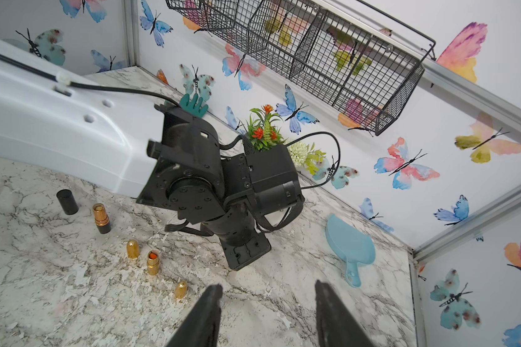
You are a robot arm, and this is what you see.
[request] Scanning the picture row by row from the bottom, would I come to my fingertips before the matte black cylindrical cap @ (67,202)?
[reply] yes
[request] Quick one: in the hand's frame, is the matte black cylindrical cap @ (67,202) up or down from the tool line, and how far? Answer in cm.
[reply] down 10.6
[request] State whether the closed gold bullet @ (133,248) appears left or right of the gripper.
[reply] left
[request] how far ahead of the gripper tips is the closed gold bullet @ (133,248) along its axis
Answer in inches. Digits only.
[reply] 8.0
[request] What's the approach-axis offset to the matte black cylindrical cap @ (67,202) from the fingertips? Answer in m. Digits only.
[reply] 0.238
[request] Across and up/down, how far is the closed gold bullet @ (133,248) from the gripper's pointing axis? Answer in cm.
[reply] left 22.3, then down 17.1
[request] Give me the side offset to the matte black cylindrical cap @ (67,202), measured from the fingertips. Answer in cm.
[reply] left 33.8
